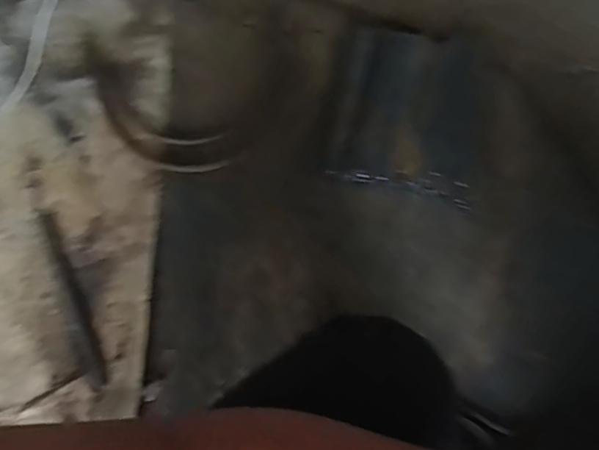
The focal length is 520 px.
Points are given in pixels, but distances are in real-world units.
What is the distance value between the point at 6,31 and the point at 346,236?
2.482ft

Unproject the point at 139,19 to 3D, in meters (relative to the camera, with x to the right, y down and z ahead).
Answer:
(-0.307, -0.395, 1.008)

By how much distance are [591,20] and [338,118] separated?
524mm

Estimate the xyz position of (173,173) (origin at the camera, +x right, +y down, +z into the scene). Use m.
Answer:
(-0.214, -0.088, 0.890)

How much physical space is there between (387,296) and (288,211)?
0.206m

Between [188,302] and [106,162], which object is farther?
[106,162]

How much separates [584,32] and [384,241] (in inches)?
21.92

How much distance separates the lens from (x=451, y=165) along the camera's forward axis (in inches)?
34.23

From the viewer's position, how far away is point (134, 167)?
2.967 ft

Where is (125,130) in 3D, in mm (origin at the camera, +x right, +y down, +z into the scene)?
(-310, -168, 929)

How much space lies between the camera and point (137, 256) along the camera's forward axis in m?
0.835

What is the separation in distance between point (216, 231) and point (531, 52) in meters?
0.648

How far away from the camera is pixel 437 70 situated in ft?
3.059

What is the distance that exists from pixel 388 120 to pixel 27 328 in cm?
66.7

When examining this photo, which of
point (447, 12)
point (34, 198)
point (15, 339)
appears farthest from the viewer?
point (447, 12)

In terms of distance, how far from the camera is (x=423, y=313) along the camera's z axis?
0.806 metres

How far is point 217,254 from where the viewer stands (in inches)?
32.19

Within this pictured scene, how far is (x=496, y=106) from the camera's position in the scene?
0.914 metres

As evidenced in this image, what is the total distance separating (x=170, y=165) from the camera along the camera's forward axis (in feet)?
2.945

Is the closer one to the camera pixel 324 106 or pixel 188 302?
pixel 188 302

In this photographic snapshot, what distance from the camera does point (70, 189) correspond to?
0.885m

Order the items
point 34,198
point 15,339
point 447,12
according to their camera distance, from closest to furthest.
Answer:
point 15,339, point 34,198, point 447,12
